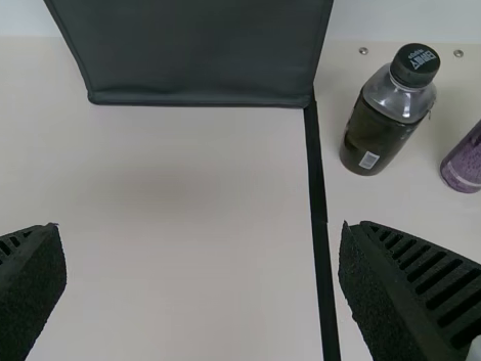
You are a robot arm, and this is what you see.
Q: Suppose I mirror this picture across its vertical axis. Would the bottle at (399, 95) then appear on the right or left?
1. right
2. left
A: 2.
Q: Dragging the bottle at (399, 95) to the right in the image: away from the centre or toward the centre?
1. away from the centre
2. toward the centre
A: 1.
